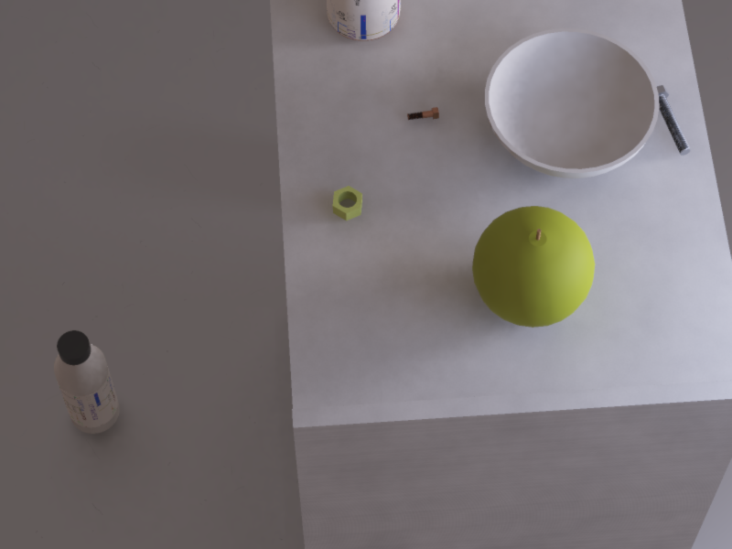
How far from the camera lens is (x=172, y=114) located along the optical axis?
197.7 centimetres

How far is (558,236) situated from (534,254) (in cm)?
2.1

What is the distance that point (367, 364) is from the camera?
117.8cm

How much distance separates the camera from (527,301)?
1.14 m

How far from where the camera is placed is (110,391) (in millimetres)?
1749

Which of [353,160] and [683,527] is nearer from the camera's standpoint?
[353,160]

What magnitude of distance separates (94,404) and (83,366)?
65 millimetres

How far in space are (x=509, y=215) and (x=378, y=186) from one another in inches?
4.77

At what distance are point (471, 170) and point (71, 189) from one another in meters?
0.79

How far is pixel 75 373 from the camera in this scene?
169.1cm

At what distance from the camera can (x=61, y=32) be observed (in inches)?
79.95

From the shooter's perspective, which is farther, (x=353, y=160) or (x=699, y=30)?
(x=699, y=30)

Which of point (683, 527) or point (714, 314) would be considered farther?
point (683, 527)

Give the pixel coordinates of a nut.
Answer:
(347,195)

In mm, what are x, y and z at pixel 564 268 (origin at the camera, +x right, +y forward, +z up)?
(125, 1136, 4)

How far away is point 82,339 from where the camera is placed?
1679mm

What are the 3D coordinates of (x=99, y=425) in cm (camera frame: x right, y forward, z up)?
(-26.3, 178.2, -15.0)

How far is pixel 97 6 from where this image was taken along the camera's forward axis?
2.05m
